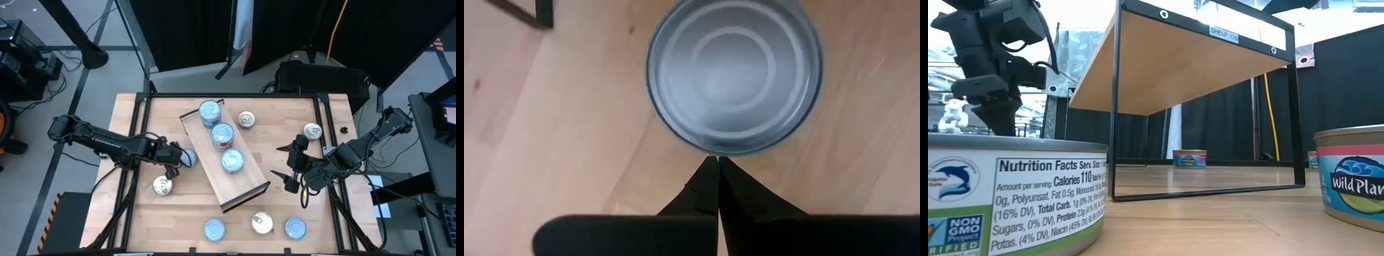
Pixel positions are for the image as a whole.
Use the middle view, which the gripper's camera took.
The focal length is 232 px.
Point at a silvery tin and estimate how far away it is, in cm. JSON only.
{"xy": [734, 74], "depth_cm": 13.4}
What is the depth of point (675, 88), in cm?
13.7
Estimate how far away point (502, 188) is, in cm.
16.4
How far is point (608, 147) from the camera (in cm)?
15.7
